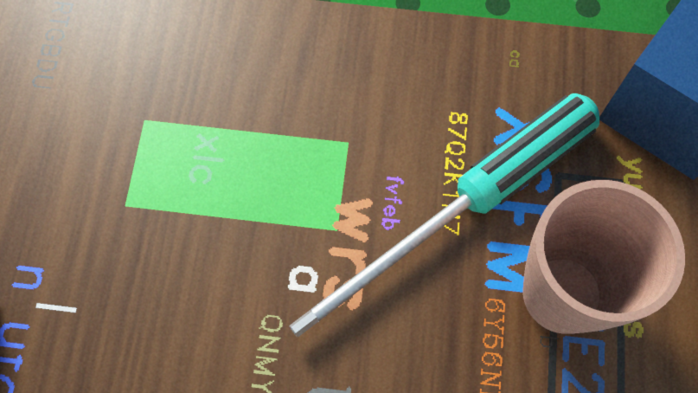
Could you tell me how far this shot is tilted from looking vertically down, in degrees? 21
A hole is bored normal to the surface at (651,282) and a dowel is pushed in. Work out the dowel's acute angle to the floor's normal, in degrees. 83
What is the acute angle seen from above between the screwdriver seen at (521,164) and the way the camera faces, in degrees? 50
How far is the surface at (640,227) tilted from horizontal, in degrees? 84
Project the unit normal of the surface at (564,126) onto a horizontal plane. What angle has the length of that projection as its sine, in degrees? 8
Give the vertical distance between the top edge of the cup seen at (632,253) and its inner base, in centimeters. 5.6
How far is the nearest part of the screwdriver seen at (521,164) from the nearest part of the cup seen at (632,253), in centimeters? 2.3
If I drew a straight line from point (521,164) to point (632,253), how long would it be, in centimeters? 5.4
